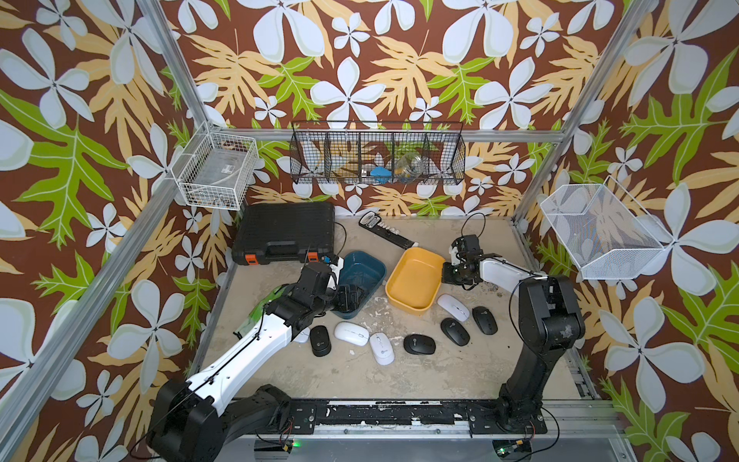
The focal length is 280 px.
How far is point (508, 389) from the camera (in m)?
0.668
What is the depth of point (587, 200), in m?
0.867
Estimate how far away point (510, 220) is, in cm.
126.7
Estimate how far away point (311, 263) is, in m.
0.647
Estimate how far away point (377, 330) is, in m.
0.914
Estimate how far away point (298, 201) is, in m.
1.205
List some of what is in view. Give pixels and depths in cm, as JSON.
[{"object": "blue lid in basket", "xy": [382, 175], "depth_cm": 95.4}, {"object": "black wire basket", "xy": [348, 152], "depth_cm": 98.8}, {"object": "black base rail", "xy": [481, 417], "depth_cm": 75.2}, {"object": "clear glass jar", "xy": [408, 169], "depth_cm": 89.1}, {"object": "white mesh basket", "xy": [600, 227], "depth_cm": 82.1}, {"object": "black tool case", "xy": [272, 231], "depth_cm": 108.9}]
